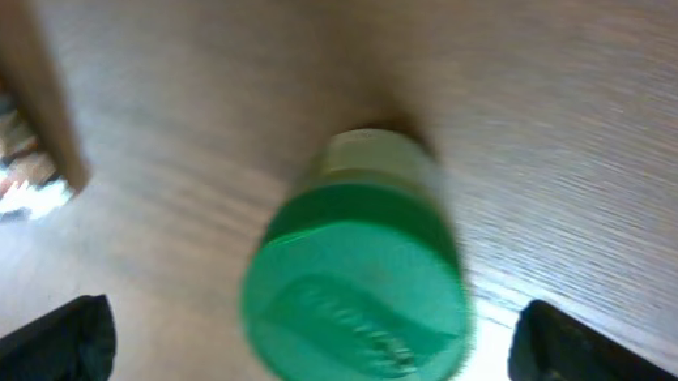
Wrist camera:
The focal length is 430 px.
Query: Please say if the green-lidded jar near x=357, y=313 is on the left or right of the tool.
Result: The answer is right.
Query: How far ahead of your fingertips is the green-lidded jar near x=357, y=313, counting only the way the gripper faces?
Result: About 1.2 centimetres along the axis.
